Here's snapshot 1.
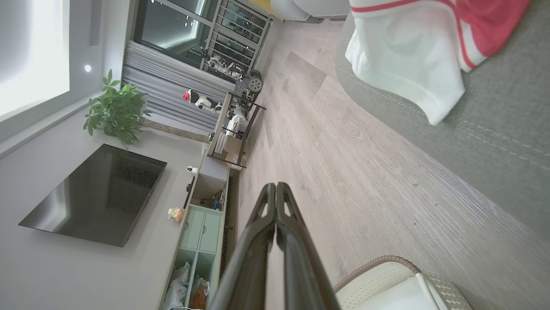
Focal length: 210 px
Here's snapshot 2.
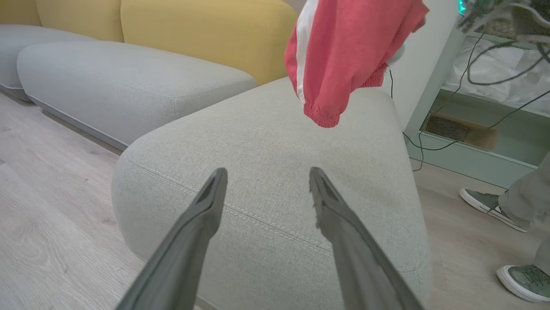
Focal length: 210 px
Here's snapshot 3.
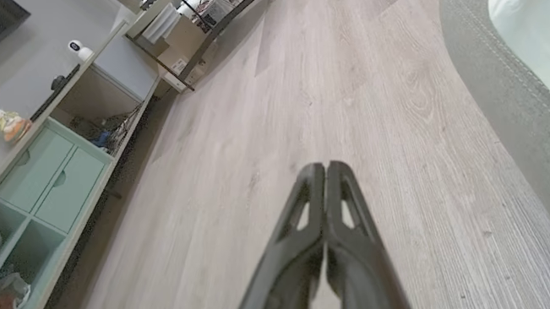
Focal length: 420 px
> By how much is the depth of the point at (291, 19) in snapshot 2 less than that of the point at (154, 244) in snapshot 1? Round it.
0.8 m
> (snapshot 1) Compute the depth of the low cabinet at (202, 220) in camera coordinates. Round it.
1.9 m
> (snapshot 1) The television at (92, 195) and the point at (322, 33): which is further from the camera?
The television at (92, 195)
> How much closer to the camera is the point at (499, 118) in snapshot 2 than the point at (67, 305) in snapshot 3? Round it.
0.8 m
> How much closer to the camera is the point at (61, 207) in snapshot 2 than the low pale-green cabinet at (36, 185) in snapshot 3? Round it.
1.1 m
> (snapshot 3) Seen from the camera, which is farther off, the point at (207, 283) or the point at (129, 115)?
The point at (129, 115)
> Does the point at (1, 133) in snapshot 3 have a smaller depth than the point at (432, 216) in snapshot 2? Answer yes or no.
No
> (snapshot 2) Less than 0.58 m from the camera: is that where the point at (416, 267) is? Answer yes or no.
Yes
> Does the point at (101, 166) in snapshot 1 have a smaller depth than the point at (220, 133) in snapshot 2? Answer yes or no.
No
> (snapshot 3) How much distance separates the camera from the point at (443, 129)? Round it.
0.8 m
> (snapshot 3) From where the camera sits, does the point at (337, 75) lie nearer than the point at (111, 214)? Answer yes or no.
Yes
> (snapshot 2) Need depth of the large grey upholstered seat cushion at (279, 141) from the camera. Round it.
0.4 m
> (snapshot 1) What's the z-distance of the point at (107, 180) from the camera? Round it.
2.1 m
